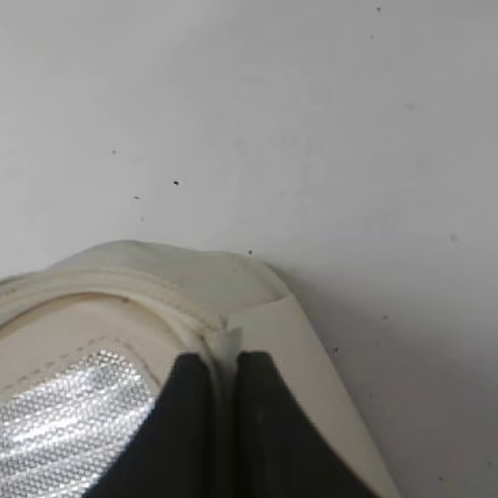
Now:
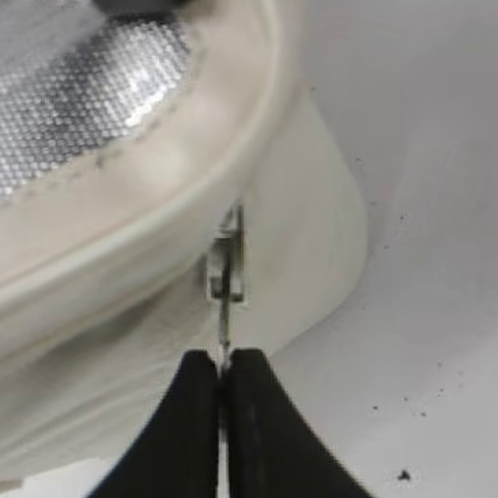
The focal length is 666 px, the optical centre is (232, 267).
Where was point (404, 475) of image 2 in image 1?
out of view
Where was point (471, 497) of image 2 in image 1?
out of view
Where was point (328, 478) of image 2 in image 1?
on the gripper
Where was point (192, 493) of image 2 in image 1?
on the gripper
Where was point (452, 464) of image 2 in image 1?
out of view
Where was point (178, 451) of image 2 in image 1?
on the gripper
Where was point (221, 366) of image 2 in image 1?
on the gripper
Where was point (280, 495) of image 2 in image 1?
on the gripper
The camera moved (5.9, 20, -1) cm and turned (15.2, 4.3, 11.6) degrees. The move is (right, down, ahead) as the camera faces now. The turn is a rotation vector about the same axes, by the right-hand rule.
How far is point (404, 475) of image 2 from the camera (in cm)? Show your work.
In image 1: out of view, so can't triangulate
Estimated depth ~ 18.5 cm
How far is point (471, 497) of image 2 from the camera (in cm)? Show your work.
In image 1: out of view, so can't triangulate
Estimated depth ~ 17.9 cm
